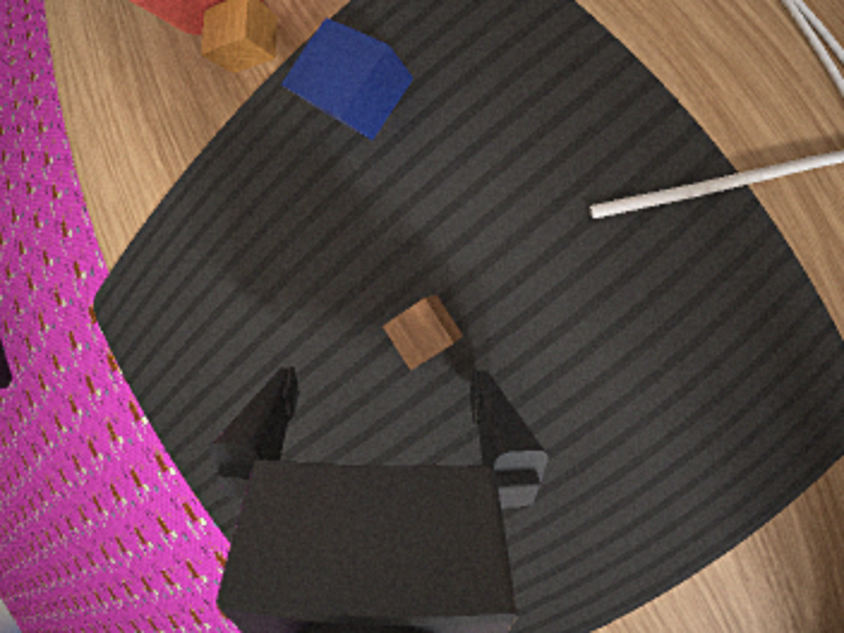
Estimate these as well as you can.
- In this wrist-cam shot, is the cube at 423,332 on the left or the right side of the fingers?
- My answer: right.
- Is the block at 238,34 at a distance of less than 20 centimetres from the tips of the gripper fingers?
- Yes
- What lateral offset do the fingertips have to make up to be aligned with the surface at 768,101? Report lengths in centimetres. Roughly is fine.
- For the surface at 768,101: 16 centimetres right.
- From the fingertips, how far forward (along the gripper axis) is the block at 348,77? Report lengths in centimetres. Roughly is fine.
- 4 centimetres along the approach axis.
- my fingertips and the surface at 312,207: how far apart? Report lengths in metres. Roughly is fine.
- Distance is 0.08 metres.
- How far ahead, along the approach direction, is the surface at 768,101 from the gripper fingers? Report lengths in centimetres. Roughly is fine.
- 3 centimetres from the fingertips.
